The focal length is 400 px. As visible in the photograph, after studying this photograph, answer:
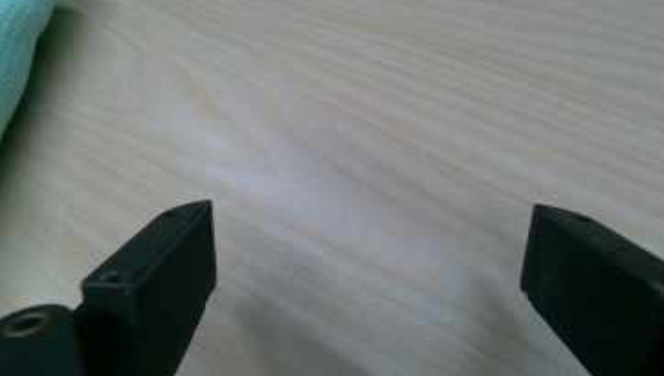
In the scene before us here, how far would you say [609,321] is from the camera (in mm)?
69

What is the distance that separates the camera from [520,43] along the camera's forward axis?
16.4 cm

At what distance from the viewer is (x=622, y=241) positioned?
73 mm

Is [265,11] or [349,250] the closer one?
[349,250]

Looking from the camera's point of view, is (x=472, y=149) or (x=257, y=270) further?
(x=472, y=149)

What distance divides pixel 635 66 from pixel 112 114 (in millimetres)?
201

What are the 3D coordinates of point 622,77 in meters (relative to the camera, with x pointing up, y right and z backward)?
(0.042, 0.111, -0.152)

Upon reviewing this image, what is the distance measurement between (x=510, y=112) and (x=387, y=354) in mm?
96

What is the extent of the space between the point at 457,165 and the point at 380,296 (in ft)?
0.170

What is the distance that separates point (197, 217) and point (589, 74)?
0.154 metres

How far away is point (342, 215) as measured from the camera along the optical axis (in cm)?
12.5

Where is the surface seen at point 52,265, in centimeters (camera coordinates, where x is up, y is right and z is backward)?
(-2.3, -8.4, -11.9)

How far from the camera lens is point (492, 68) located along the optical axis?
0.513 ft

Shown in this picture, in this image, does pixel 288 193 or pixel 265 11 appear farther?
pixel 265 11

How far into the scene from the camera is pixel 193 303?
80 millimetres

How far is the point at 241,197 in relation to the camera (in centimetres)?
12.9

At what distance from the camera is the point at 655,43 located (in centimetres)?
16.1

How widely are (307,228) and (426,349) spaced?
0.158 ft

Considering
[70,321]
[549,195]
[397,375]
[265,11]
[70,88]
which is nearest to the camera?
[70,321]

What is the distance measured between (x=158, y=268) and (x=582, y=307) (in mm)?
77

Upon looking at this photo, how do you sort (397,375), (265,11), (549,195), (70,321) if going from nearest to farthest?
(70,321), (397,375), (549,195), (265,11)

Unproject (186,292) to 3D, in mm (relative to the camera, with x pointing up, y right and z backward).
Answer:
(-20, -28, -76)

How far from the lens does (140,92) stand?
15.5 cm
